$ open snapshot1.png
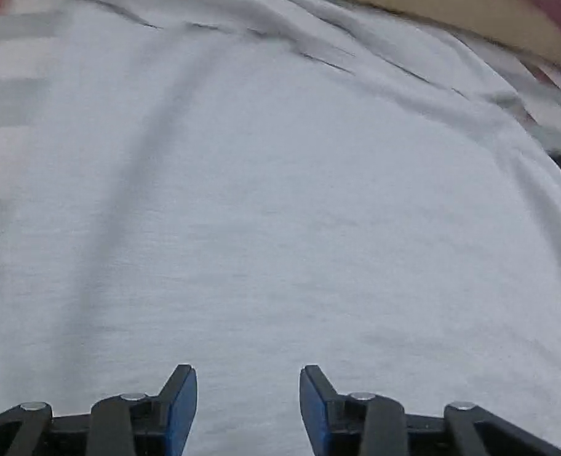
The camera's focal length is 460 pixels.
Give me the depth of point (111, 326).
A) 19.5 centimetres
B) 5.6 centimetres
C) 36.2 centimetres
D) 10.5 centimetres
A
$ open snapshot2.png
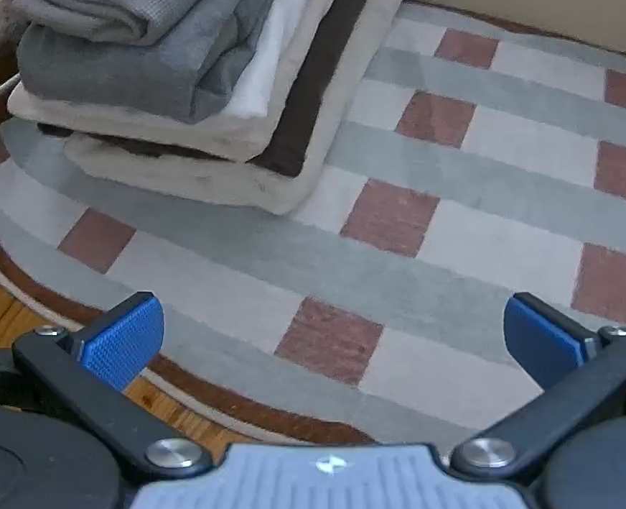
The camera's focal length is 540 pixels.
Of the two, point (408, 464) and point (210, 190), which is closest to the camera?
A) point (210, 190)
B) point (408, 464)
B
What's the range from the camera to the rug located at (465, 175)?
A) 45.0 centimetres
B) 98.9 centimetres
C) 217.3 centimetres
A
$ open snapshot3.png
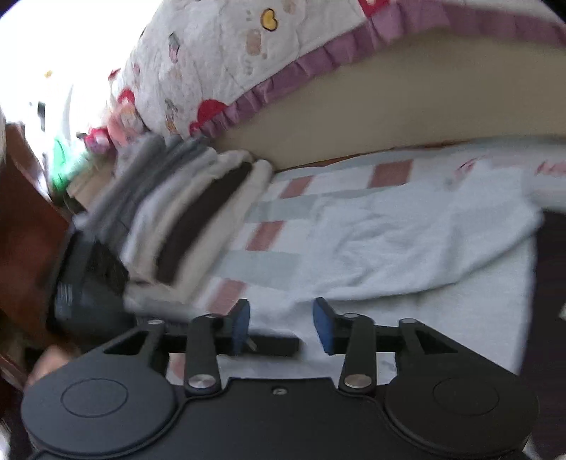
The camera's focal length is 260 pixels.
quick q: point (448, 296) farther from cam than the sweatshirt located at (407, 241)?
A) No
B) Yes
A
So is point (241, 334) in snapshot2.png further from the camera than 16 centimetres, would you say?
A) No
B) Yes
B
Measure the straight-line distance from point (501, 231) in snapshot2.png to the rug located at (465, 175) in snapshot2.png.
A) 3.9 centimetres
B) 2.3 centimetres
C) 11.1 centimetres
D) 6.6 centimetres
D
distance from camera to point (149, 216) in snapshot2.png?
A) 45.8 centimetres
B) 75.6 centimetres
A
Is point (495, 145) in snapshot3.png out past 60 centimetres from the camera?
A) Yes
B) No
B
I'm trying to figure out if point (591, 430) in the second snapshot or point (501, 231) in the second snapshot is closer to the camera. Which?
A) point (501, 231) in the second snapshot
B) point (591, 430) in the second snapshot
B
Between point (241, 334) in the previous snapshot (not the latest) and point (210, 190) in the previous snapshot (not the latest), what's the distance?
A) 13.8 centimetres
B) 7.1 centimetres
A
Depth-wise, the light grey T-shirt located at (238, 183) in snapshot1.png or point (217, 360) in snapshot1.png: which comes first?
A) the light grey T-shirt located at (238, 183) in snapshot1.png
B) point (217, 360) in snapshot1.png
B
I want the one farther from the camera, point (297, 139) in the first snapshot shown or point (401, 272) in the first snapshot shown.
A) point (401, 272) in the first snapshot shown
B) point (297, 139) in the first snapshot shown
B
